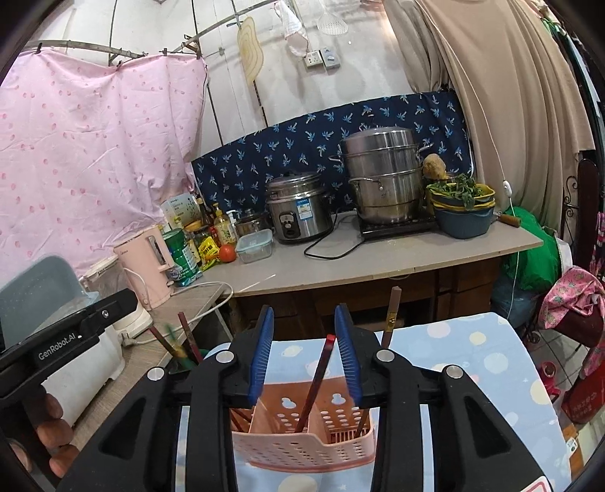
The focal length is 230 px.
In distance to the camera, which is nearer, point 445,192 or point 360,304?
point 445,192

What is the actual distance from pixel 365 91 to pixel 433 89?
357mm

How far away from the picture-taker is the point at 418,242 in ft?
2.287

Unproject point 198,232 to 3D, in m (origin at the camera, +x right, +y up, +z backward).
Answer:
(-0.493, 0.104, -1.014)

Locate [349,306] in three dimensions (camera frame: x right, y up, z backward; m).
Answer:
(0.153, -0.174, -0.761)

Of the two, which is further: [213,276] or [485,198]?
[213,276]

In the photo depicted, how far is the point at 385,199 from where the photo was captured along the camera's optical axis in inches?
28.76

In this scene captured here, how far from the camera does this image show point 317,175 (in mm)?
901

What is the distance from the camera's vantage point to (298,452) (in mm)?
183

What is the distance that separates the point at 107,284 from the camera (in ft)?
1.603

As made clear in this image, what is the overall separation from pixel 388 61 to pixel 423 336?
1.291m

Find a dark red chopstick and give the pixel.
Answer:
(318,379)

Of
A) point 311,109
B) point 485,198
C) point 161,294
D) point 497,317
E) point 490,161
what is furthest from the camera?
point 311,109

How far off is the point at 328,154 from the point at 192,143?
758 mm

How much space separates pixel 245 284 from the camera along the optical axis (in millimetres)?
730

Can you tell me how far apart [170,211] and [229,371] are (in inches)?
46.06

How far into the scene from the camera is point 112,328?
1.276ft

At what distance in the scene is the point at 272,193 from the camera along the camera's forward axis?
0.901m
